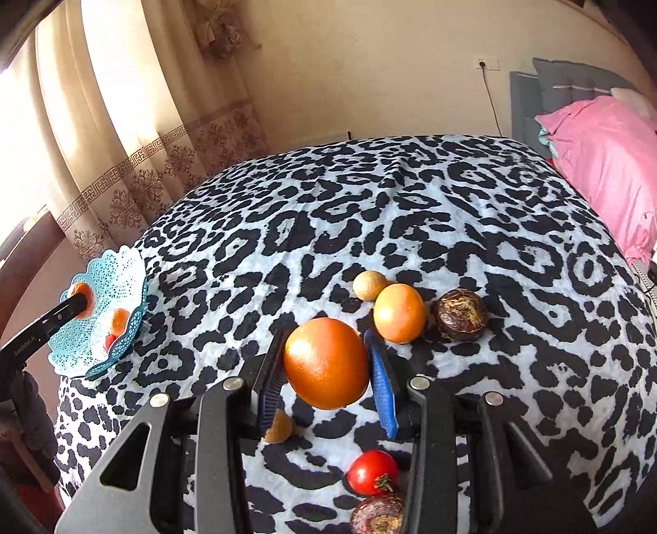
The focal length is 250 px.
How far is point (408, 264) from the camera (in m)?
0.224
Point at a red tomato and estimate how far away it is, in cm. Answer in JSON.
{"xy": [373, 473], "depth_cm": 10.1}
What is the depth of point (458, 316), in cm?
15.6
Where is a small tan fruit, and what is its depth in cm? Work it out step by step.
Position in the image: (368, 284)
Endpoints: (357, 297), (380, 272)
Size in pixels = √((380 - 357)² + (297 - 272)²) = 34 px
True size ≈ 2.7 cm
Distance from the camera = focal length · true size / size in pixels = 250 · 2.7 / 34 = 19.9 cm
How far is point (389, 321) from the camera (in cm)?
16.4
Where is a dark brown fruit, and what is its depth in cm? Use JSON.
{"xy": [461, 314], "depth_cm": 15.6}
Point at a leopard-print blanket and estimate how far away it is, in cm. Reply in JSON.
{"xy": [411, 213], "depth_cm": 26.5}
